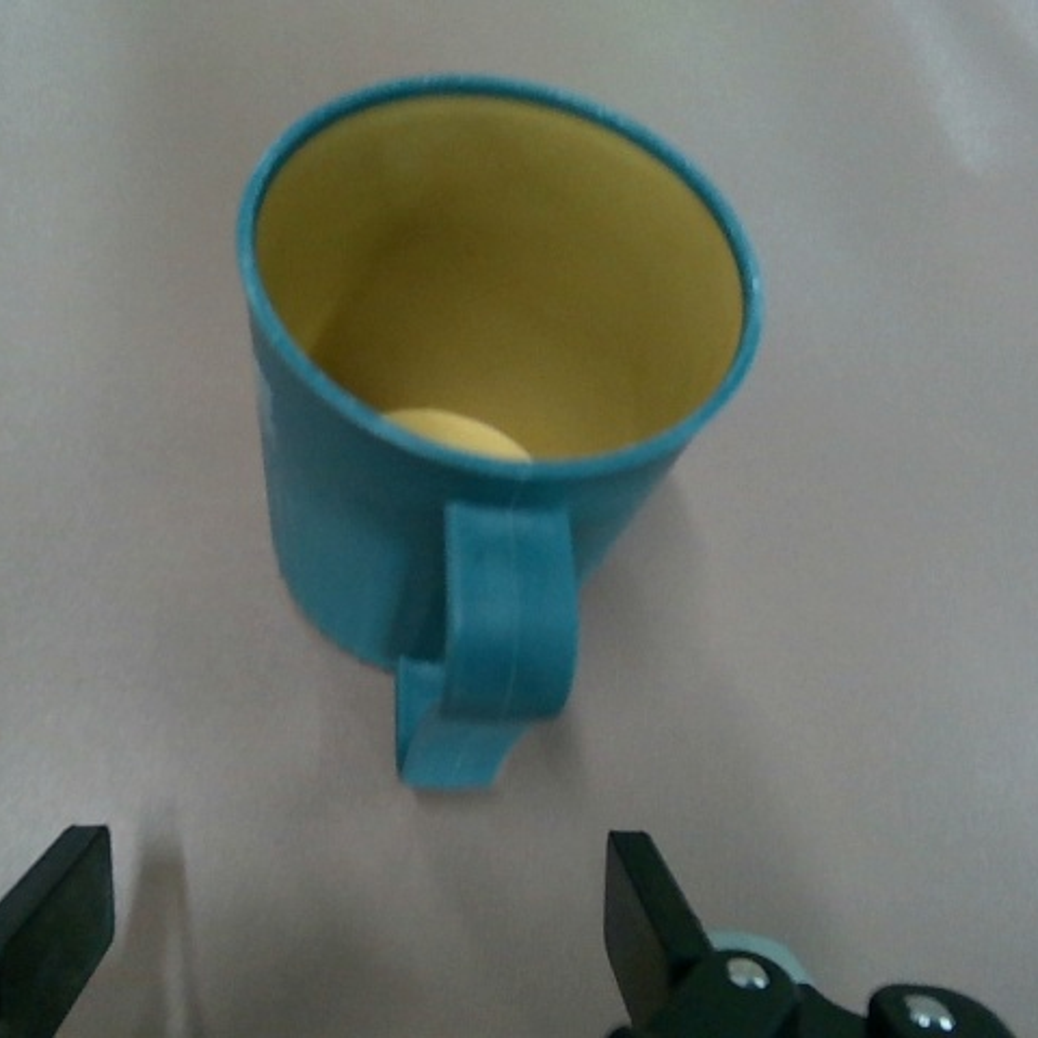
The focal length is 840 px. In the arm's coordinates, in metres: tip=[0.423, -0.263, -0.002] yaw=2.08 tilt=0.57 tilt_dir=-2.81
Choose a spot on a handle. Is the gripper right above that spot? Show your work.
Handle: at (502, 675)
Spot straight below the gripper: (361, 848)
Gap right in the image ≈ 0.016 m
Gap up in the image ≈ 0.014 m
Image right, in the arm's axes = (cos(yaw), sin(yaw)) = (cos(2.08), sin(2.08)) = (-0.487, 0.873)
Image up, in the arm's axes = (-sin(yaw), cos(yaw)) = (-0.873, -0.487)
Move = gap right × image right + gap up × image up = 0.016 × (-0.487, 0.873) + 0.014 × (-0.873, -0.487) = (-0.020, 0.007) m
Target = tip + move = (0.423, -0.263) + (-0.020, 0.007) = (0.403, -0.256) m
Length of the move = √((-0.020)² + 0.007²) = 0.021 m
Lined up (within 0.02 m)? 0.021 ≥ 0.02, so no
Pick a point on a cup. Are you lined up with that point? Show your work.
Cup: at (502, 290)
Spot straight below the gripper: (361, 848)
Gap right in the image ≈ 0.028 m
Gap up in the image ≈ 0.107 m
Image right, in the arm's axes = (cos(yaw), sin(yaw)) = (cos(2.08), sin(2.08)) = (-0.487, 0.873)
Image up, in the arm's axes = (-sin(yaw), cos(yaw)) = (-0.873, -0.487)
Move = gap right × image right + gap up × image up = 0.028 × (-0.487, 0.873) + 0.107 × (-0.873, -0.487) = (-0.107, -0.028) m
Target = tip + move = (0.423, -0.263) + (-0.107, -0.028) = (0.316, -0.291) m
Length of the move = √((-0.107)² + (-0.028)²) = 0.111 m
Lined up (within 0.02 m)? 0.111 ≥ 0.02, so no
